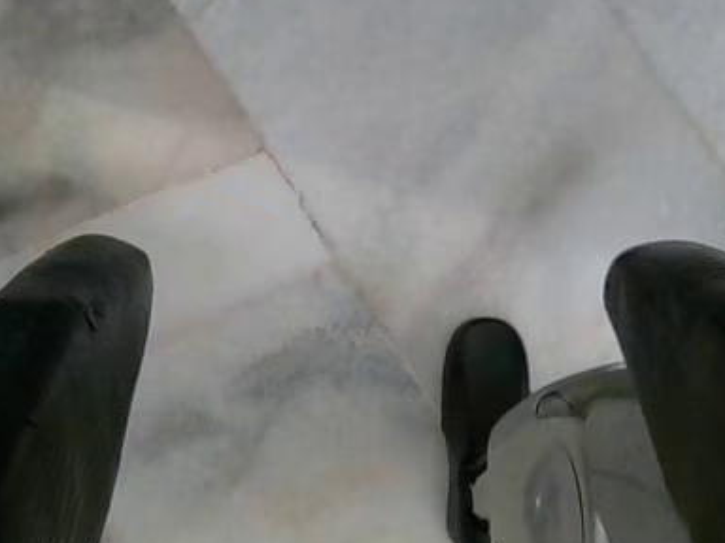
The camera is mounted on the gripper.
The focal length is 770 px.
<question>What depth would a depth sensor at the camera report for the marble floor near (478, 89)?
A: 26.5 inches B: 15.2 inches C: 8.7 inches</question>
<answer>A</answer>
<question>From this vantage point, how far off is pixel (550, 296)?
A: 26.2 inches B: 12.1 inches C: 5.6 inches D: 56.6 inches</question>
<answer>A</answer>
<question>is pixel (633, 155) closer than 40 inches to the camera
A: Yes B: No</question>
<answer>A</answer>
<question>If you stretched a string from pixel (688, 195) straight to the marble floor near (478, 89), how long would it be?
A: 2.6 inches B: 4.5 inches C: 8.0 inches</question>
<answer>C</answer>
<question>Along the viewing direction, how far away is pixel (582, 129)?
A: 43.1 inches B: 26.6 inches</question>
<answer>B</answer>
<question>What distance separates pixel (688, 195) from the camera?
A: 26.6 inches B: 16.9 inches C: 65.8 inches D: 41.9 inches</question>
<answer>A</answer>
